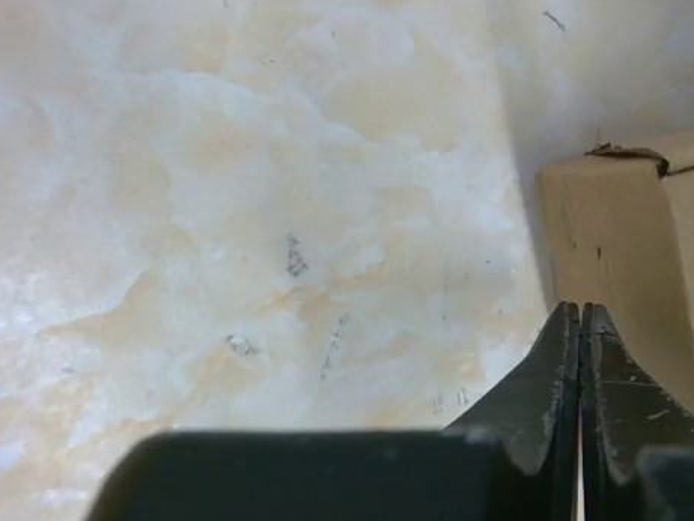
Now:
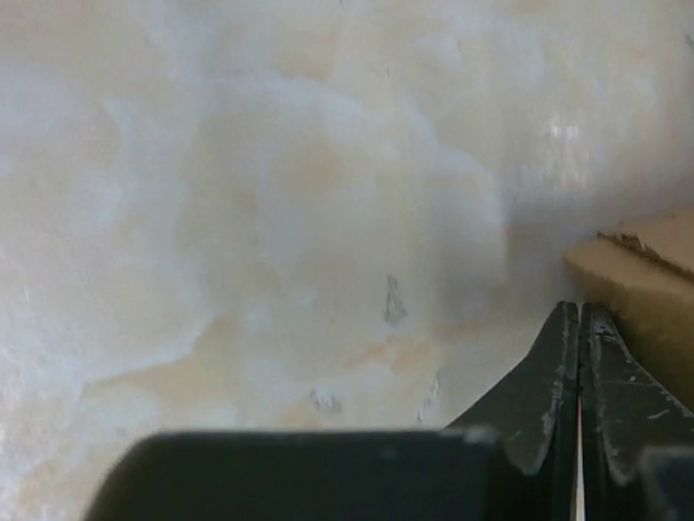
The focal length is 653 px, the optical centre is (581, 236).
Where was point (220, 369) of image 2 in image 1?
[148, 317]
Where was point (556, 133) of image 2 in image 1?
[429, 104]
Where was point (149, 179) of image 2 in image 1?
[78, 160]
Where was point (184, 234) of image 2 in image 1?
[110, 204]
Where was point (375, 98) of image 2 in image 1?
[263, 83]
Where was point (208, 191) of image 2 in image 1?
[127, 168]
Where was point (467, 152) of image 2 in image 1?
[349, 125]
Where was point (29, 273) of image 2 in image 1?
out of view
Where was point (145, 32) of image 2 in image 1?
[66, 41]
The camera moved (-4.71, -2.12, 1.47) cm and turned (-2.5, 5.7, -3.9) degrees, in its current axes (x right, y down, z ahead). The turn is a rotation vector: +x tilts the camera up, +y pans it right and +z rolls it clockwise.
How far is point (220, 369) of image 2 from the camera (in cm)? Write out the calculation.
Same point in image 1: (148, 317)
Lens distortion: small
Corrected for the turn = (148, 317) rotated by (2.5, -5.7, 3.9) degrees = (45, 259)
Disparity in x = 45 - 220 = -175 px
Pixels from centre = 45 - 581 = -536 px
Depth = (focal length × move right - pixels from centre × move ahead) / disparity = (653 × (-4.71) - (-536) × 1.47) / (-175) = (-3075.63 - (-787.92)) / (-175) = -2287.71 / (-175) = 13.1 cm
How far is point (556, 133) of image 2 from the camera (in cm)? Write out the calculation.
Same point in image 1: (429, 104)
Lens distortion: small
Corrected for the turn = (429, 104) rotated by (2.5, -5.7, 3.9) degrees = (368, 57)
Disparity in x = 368 - 556 = -188 px
Pixels from centre = 368 - 581 = -213 px
Depth = (focal length × move right - pixels from centre × move ahead) / disparity = (653 × (-4.71) - (-213) × 1.47) / (-188) = (-3075.63 - (-313.11)) / (-188) = -2762.52 / (-188) = 14.7 cm
